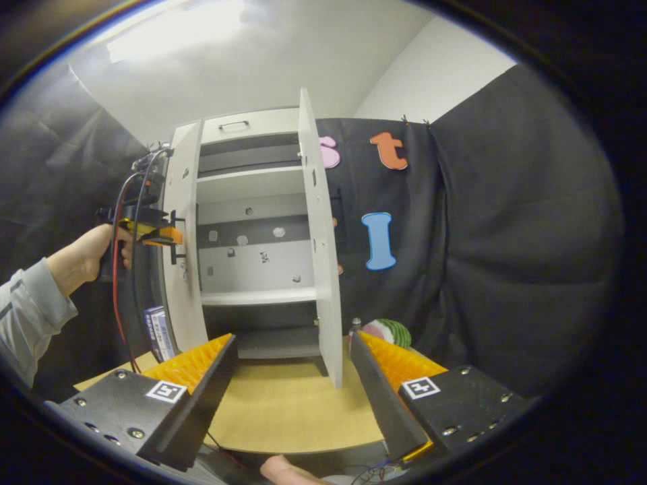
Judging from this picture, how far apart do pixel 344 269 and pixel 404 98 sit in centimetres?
154.7

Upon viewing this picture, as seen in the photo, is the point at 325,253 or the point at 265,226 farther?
the point at 265,226

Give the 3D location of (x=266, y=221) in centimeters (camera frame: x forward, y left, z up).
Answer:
(90.7, 24.5, 10.2)

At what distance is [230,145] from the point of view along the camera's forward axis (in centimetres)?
66.3

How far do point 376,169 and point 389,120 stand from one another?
0.418 metres

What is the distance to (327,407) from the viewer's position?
1.363ft

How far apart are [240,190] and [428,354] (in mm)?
1408

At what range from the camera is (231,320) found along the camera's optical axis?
0.867 metres

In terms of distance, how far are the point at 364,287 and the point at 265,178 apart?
0.734 m

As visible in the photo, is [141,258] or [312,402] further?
[141,258]

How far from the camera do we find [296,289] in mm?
787

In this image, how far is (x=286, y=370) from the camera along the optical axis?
641 millimetres

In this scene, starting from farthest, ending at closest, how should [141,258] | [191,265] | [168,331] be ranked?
[141,258], [168,331], [191,265]

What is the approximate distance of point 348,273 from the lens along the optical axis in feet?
3.402

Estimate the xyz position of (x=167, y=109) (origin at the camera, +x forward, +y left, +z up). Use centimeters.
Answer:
(130.6, 146.0, 154.5)

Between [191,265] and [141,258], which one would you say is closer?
[191,265]

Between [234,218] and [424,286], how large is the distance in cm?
102.8

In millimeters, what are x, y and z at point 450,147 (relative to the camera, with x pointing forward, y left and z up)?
(928, -721, 587)

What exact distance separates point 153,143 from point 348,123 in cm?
133.4

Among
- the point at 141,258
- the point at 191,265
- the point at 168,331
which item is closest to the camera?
the point at 191,265

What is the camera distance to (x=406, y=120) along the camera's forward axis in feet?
3.516

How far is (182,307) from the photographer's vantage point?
1.438ft

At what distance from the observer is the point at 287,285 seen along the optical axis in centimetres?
91.1
